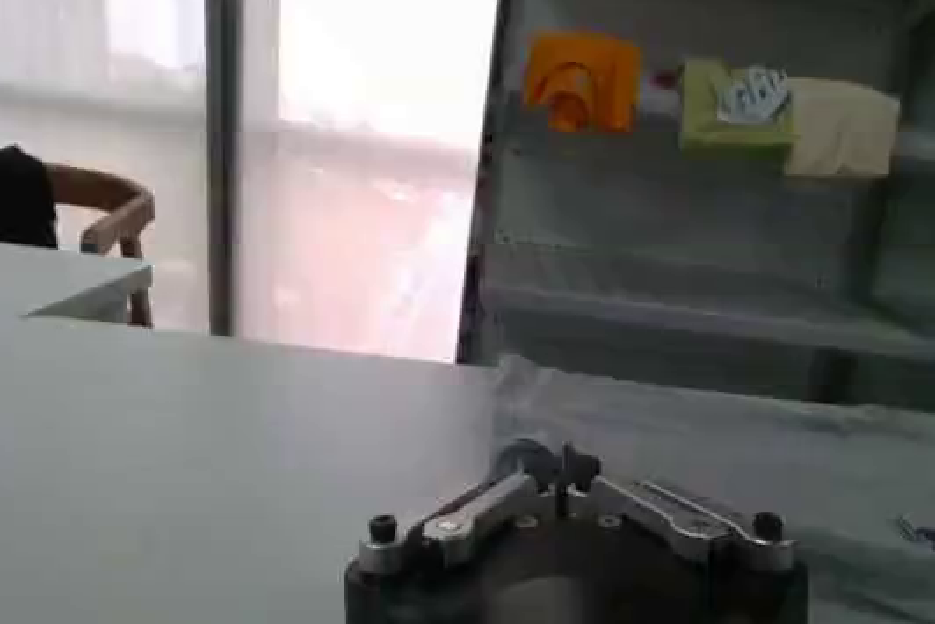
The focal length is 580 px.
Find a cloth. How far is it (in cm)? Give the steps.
Location: (584, 65)
Edge pixels: (526, 82), (638, 82)
Size in pixels = 638 - 526 = 112 px
Actual size ≈ 18.0 cm
Depth = focal length * actual size / size in pixels = 580 * 18.0 / 112 = 93.2 cm
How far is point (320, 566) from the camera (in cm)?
26.2
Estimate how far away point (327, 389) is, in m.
0.420
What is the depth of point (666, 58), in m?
1.304
